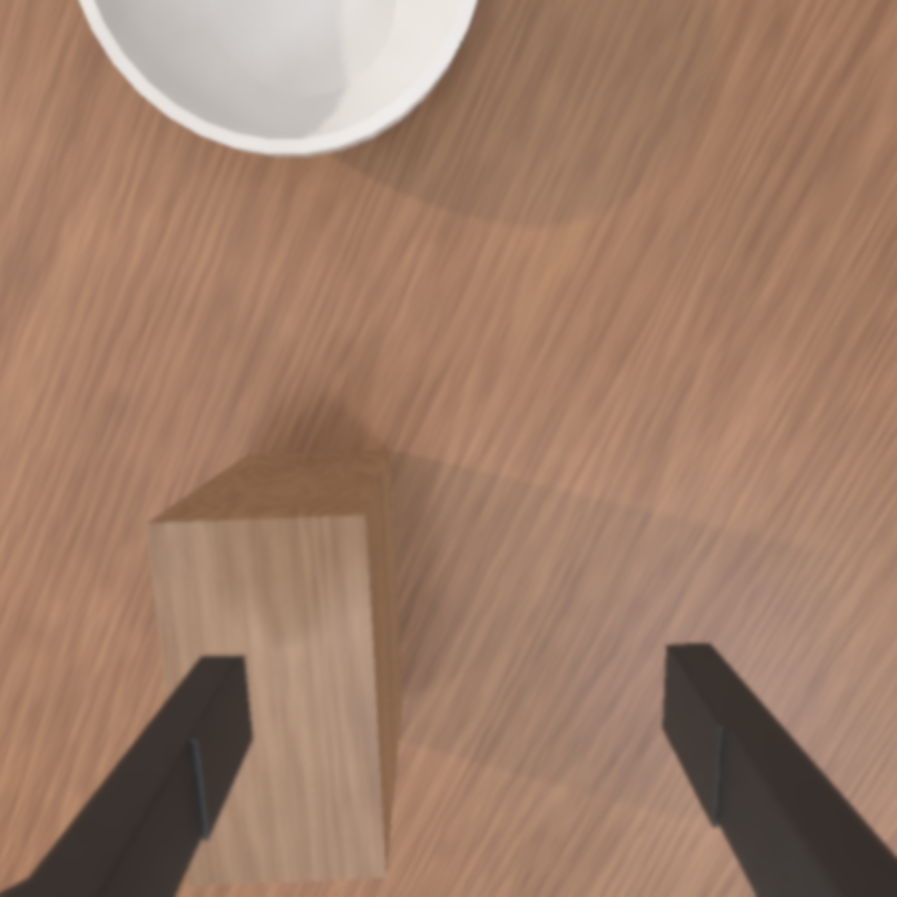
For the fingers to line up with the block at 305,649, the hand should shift 3.1 centimeters left.
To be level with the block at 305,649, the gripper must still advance 2.4 centimeters.
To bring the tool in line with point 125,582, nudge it left.
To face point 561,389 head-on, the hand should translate 3.3 centimeters right and 3.8 centimeters up.
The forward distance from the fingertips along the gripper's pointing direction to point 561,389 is 9.5 centimeters.
